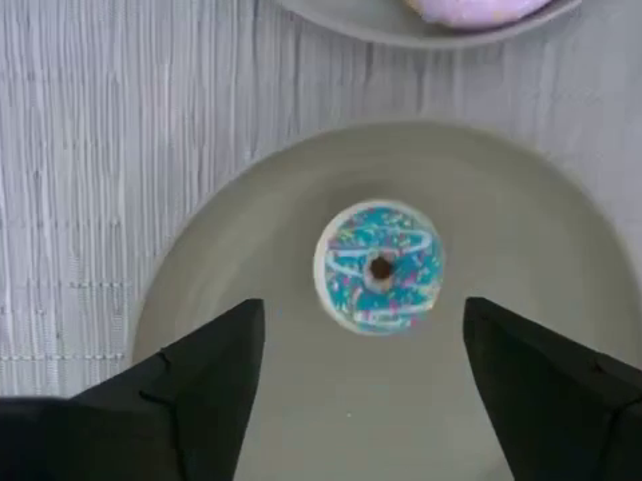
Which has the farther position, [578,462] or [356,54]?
[356,54]

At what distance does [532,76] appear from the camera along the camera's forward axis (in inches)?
6.76

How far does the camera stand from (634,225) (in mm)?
183

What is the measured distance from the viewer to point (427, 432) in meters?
0.187

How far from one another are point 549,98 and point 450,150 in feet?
0.177

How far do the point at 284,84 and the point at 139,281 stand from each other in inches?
3.82

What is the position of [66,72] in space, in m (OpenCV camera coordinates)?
(-0.096, -0.063, 0.164)

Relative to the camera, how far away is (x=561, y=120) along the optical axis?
175 millimetres

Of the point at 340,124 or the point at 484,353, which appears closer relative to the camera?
the point at 484,353

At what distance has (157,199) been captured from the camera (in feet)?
0.563

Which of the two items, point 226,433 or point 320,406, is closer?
point 226,433

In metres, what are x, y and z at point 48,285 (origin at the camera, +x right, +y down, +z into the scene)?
(-0.109, 0.018, 0.174)

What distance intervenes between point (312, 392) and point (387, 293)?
0.181ft

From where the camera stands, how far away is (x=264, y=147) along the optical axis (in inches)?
6.72

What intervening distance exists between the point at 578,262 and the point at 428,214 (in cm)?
6.8

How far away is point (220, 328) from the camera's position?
0.086 metres

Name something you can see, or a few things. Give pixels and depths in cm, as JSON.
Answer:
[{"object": "tiny blue donut", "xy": [380, 267], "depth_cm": 16.2}]

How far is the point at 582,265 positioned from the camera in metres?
0.177
